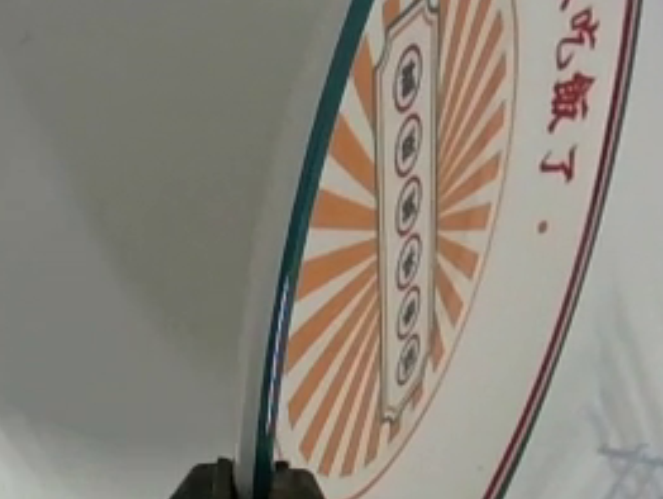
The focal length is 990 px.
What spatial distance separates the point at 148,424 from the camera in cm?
23.6

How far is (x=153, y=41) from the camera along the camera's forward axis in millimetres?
220

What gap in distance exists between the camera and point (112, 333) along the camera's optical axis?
8.83 inches

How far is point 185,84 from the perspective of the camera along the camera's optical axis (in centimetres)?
22.7

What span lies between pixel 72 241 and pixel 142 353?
0.034 m

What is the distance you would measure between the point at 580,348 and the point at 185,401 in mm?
195

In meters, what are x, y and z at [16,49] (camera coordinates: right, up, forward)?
(-0.062, 0.039, 0.197)

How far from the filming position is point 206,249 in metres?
0.239

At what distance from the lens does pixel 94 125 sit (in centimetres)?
21.2

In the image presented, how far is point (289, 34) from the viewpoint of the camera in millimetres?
248

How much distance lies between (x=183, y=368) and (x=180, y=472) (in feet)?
0.090

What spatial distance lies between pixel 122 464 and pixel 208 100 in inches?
3.47

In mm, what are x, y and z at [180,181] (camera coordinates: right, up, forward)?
(-35, 15, 231)

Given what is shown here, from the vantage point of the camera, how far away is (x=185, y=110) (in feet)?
0.750

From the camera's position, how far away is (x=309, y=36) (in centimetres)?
25.3

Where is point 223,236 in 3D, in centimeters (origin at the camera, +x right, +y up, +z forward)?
(-2.6, 0.3, 24.3)
